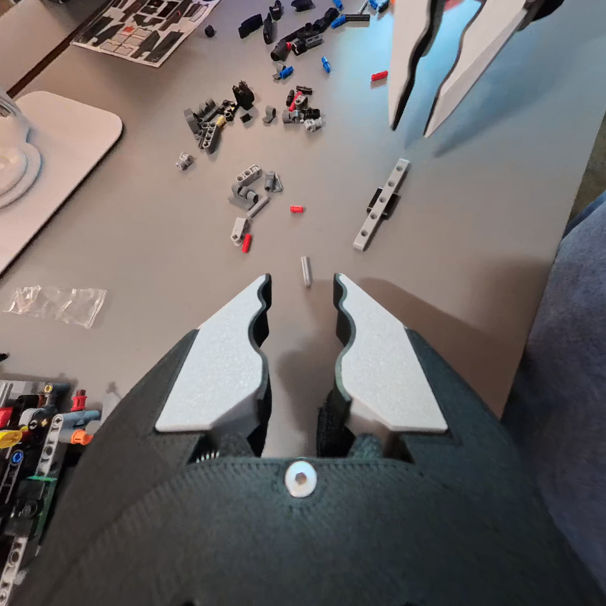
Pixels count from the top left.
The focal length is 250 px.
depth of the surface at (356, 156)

21.8 cm

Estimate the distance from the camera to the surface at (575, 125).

20.0 cm

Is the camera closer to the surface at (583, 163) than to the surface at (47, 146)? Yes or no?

Yes

